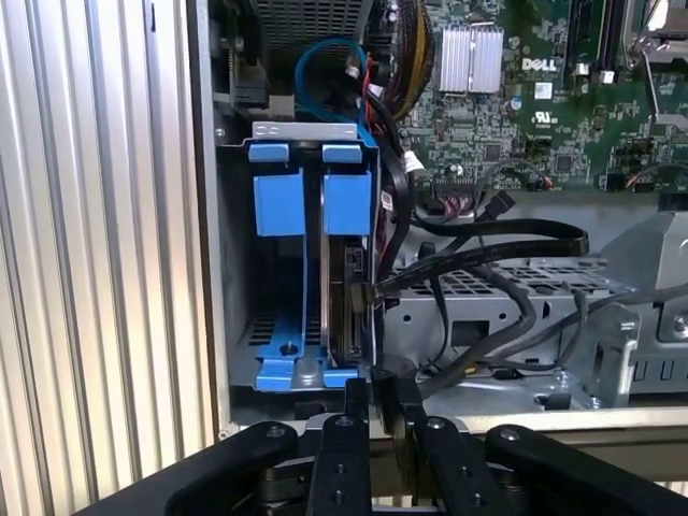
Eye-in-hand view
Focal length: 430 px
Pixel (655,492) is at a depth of 3.2 in.
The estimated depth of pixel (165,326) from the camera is 13.8 in.
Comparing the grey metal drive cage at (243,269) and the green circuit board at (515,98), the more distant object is the green circuit board.
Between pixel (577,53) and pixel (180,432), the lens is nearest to pixel (577,53).
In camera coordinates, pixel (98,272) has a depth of 13.3 in.
